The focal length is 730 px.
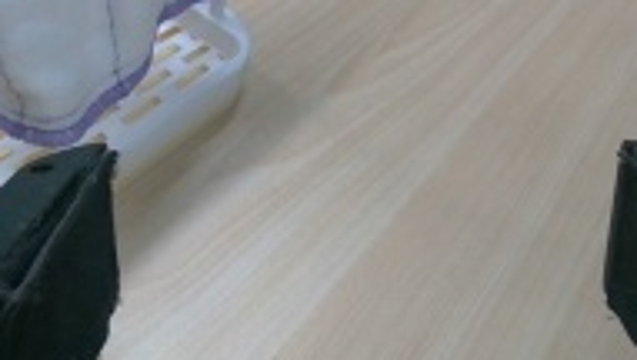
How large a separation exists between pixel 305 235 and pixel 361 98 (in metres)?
0.092

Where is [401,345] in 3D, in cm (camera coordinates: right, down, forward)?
(3.1, 6.2, 27.9)

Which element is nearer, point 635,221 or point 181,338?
point 635,221

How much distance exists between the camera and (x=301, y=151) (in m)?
0.328

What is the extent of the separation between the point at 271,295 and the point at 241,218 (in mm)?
36

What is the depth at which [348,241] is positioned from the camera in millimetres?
303

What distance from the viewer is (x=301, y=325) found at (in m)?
0.274

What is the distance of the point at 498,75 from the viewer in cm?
40.2

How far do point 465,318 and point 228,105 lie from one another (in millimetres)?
138

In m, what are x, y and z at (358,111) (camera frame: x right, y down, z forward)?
(0.020, -0.034, 0.355)

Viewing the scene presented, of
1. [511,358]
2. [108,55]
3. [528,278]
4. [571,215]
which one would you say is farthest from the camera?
[571,215]

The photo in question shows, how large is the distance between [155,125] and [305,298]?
0.090 m

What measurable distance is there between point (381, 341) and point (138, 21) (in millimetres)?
147

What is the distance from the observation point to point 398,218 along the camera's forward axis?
0.318m

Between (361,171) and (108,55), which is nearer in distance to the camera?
(108,55)

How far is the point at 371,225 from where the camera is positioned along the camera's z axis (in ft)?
1.025

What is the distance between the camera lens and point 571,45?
439mm

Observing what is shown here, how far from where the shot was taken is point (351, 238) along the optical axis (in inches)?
11.99

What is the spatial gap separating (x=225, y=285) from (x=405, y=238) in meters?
0.082

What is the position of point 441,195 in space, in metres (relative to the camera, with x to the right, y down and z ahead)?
(0.056, 0.006, 0.332)

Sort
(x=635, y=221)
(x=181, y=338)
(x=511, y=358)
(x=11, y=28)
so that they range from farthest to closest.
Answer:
(x=511, y=358) → (x=181, y=338) → (x=11, y=28) → (x=635, y=221)

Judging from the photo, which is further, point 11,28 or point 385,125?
point 385,125

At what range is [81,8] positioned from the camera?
0.679ft
